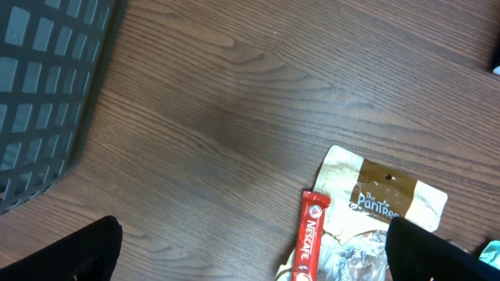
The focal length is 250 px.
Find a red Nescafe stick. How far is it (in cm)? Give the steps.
Pixel: (315, 200)
Edge pixels: (297, 235), (320, 238)
Size in pixels = sqrt((320 - 297)**2 + (238 - 235)**2) = 23 px
True size ~ 2.7 cm
Distance from the camera = focal length * true size / size in pixels = 250 * 2.7 / 23 = 29.3 cm
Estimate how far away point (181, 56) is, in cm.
31.4
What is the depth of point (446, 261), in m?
0.064
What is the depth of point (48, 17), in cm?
20.0
